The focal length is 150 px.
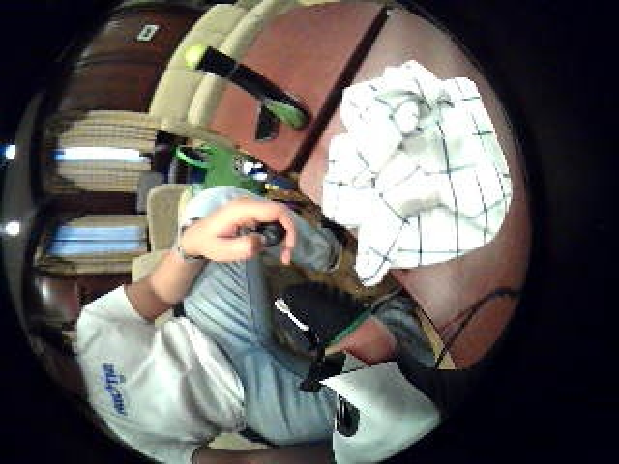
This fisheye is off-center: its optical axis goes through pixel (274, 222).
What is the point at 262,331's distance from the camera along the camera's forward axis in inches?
12.95

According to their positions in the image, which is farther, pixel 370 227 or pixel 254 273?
pixel 254 273

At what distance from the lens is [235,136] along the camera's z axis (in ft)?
1.52

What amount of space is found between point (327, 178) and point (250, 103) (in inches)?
16.16

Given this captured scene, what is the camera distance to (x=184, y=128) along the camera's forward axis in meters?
0.87

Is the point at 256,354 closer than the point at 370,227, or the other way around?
the point at 370,227

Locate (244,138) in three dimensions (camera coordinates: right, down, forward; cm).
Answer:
(-9.3, -26.3, 42.5)

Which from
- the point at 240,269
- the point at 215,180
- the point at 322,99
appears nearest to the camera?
the point at 322,99

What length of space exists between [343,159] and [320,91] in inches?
7.74

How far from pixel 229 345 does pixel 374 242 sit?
0.38 m

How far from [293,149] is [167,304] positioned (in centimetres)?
47.1

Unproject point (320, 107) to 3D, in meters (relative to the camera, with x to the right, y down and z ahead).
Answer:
(0.092, -0.231, 0.246)

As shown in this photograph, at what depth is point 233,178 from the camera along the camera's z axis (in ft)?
2.33

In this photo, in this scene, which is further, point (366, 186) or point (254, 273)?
point (254, 273)

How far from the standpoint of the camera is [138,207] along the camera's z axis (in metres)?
1.46

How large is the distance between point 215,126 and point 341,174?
657mm

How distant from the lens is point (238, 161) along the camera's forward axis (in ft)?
2.30

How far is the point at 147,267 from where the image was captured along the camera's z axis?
84.7 cm

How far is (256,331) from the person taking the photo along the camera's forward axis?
0.32 m

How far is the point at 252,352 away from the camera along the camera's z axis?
281 mm

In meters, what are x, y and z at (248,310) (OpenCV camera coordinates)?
(-0.062, 0.211, 0.321)

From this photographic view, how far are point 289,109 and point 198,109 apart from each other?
103.3cm

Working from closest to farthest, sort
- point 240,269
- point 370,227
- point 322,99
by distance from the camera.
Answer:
point 370,227
point 322,99
point 240,269
